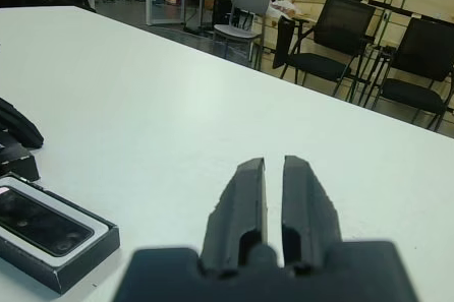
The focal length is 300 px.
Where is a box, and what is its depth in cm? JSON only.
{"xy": [61, 272], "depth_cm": 17.7}
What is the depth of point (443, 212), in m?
0.362
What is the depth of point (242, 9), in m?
2.701
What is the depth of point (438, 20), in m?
2.390
